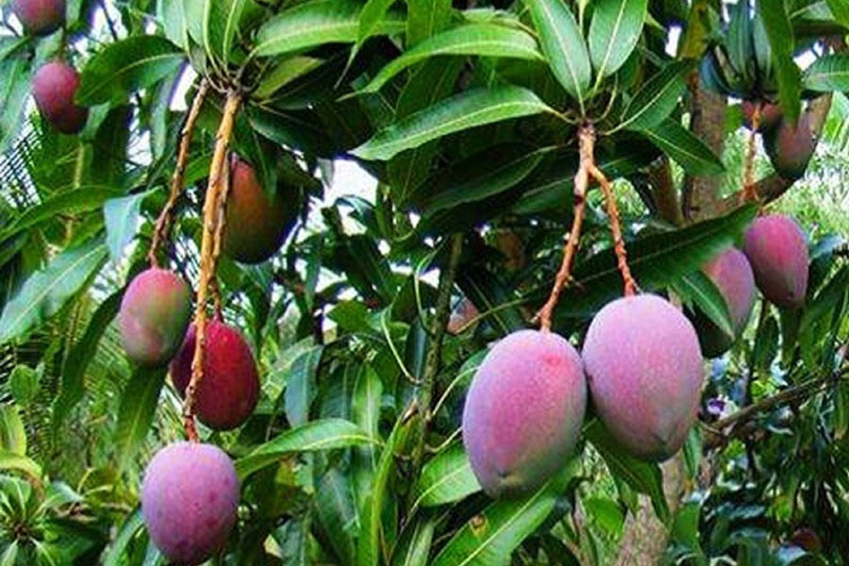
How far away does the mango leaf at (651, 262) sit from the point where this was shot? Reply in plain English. From the look of it, the mango leaf at (651, 262) is 1.51 m from the camera.
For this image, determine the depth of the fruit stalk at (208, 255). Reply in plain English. The picture puts the fruit stalk at (208, 255) at a depth of 1.45 m.
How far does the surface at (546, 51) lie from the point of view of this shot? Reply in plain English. Measured from the camera, the surface at (546, 51) is 1.47 m away.
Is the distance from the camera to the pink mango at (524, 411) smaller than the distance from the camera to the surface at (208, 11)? yes
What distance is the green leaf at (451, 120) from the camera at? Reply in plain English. The green leaf at (451, 120) lies at roughly 1.46 m from the camera.
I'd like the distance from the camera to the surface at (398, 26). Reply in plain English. Along the camera's viewing axis, the surface at (398, 26) is 1.55 m out.
